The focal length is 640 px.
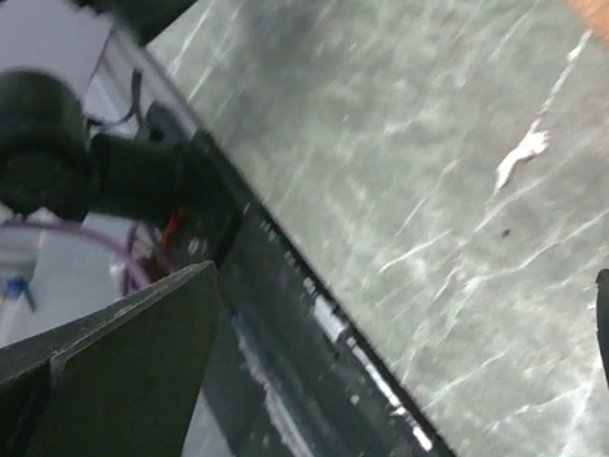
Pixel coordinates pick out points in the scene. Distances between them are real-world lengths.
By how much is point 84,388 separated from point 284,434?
281mm

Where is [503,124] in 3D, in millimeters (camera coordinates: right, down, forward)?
(90, -47, 278)

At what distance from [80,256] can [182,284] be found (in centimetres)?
58.4

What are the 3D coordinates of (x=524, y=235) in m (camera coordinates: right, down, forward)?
(0.093, 0.003, 0.260)

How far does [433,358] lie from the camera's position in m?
0.292

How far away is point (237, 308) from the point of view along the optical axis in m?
0.432

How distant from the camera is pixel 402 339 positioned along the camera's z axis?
31.0 centimetres

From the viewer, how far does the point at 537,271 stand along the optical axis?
0.827ft

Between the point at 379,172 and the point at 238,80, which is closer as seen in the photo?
the point at 379,172

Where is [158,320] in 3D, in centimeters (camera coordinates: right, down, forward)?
(-2.6, 1.7, 12.6)

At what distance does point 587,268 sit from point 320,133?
20.3 cm

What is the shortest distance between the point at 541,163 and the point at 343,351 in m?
0.147

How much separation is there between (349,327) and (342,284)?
0.025 m

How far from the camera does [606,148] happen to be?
9.19 inches

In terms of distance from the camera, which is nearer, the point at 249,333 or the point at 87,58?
the point at 249,333

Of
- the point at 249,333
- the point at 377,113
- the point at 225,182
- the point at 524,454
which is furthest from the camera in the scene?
the point at 225,182

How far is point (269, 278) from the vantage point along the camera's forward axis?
16.21 inches

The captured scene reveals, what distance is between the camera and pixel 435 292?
0.298 metres

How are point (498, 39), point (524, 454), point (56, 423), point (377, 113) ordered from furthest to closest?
point (377, 113), point (498, 39), point (524, 454), point (56, 423)

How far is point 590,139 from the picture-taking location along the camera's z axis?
0.787 feet

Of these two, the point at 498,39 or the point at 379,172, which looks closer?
the point at 498,39

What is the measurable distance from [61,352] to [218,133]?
413mm

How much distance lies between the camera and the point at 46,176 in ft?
1.444
